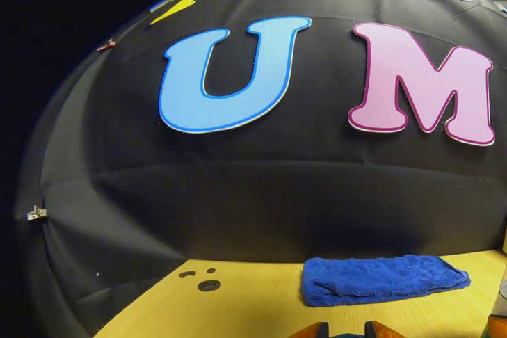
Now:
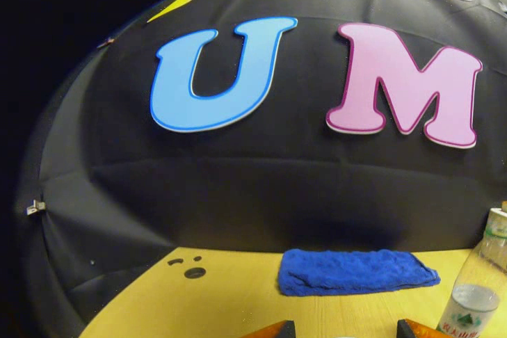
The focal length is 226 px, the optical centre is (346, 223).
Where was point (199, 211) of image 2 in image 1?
[213, 218]
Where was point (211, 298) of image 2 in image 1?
[230, 310]
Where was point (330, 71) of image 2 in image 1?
[348, 70]
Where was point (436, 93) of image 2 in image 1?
[454, 91]
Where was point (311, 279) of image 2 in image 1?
[338, 287]
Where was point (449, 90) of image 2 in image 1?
[466, 88]
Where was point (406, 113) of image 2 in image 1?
[427, 111]
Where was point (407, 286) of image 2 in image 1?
[439, 289]
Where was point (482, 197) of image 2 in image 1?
[502, 196]
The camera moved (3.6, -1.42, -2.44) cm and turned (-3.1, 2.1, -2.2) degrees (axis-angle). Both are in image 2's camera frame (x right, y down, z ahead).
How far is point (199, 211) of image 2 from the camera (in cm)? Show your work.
Match in image 1: (213, 218)
Lens distortion: too large to triangulate
Estimated depth ≈ 45.2 cm
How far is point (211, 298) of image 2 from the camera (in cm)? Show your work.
Match in image 1: (230, 310)
Lens distortion: too large to triangulate
Estimated depth ≈ 34.6 cm
